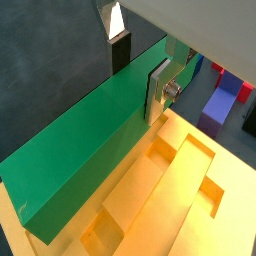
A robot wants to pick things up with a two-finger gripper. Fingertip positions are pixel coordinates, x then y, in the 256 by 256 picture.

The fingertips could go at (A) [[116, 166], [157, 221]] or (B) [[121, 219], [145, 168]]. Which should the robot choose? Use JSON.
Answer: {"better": "A", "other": "too_narrow"}

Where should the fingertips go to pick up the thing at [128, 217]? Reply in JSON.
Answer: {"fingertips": [[116, 173], [154, 213]]}

